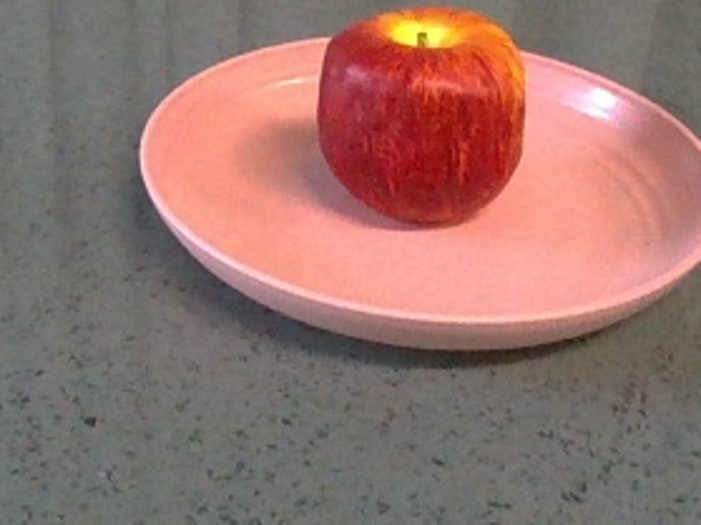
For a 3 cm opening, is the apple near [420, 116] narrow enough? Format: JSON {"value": false}
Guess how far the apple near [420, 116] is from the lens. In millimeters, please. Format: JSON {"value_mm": 308}
